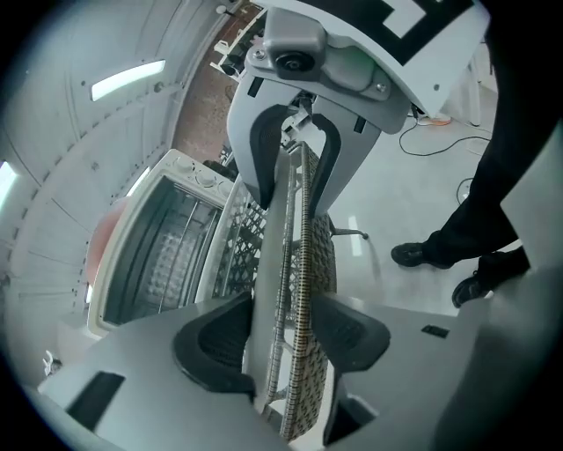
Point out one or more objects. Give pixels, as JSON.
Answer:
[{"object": "pink plate", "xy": [101, 239]}]

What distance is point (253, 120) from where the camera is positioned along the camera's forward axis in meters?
0.072

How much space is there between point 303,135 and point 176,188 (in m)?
2.386

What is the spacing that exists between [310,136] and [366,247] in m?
1.873

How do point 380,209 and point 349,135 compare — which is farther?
point 380,209

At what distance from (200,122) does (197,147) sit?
2.536ft

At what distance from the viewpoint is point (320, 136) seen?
158.8cm

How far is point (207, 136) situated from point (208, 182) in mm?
3775

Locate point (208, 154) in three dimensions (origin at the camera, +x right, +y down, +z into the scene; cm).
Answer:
(-205.6, -212.7, 327.2)

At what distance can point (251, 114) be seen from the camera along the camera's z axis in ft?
0.228

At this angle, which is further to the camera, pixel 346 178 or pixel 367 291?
pixel 367 291

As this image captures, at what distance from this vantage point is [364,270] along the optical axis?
25.60 inches

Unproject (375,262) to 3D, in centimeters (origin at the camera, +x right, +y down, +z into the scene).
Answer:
(52.0, 18.6, 62.2)

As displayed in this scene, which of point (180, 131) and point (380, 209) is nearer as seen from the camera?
point (380, 209)

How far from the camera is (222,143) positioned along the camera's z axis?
297.0cm

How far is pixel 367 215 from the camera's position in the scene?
2.468 ft

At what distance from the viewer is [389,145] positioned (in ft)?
2.413

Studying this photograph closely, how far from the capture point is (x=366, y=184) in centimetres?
82.4
